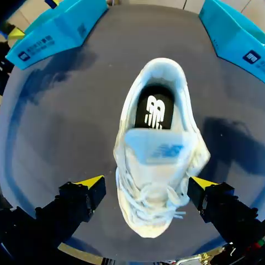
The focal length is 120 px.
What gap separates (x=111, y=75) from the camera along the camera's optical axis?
235 millimetres

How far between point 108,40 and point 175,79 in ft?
0.87

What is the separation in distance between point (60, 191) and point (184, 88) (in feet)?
0.53

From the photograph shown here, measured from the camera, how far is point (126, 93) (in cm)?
22.8

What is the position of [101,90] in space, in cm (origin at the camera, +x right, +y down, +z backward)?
(-6.7, -8.9, -23.3)

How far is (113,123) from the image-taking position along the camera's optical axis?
0.22 m

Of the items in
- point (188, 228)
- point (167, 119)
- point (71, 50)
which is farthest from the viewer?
point (71, 50)

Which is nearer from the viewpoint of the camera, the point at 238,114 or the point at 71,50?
the point at 238,114

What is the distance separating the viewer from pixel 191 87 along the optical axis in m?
0.22

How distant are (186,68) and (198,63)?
0.158 feet

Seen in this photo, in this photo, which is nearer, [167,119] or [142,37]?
[167,119]

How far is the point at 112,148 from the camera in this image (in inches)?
8.67

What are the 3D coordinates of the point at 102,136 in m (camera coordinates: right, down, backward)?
(-0.059, 0.008, -0.224)

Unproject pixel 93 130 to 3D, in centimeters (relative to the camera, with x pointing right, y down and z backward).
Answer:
(-8.0, -0.4, -22.6)

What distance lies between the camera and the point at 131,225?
145 millimetres

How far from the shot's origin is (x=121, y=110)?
22.5cm

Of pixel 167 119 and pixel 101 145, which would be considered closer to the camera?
pixel 167 119

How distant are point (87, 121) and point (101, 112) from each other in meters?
0.04

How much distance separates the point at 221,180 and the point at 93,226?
328 millimetres

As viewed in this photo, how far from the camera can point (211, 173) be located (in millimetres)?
199

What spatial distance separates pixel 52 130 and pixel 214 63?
0.46 meters

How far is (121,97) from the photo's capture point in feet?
0.75

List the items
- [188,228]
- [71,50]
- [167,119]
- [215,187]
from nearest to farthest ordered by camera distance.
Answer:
1. [215,187]
2. [167,119]
3. [188,228]
4. [71,50]
